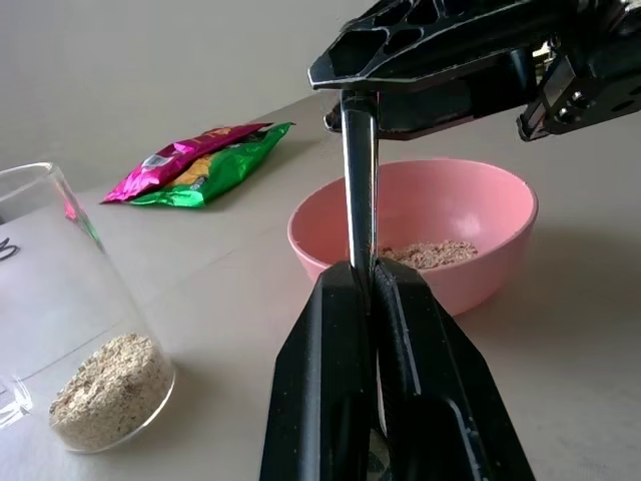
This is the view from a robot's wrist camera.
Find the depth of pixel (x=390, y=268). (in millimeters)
89mm
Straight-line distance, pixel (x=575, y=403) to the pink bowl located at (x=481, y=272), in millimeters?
61mm
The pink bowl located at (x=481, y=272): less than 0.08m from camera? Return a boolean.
False
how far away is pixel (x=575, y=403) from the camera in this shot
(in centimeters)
15.3cm
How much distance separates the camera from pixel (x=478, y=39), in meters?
0.087m
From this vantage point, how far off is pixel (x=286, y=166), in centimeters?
45.4cm
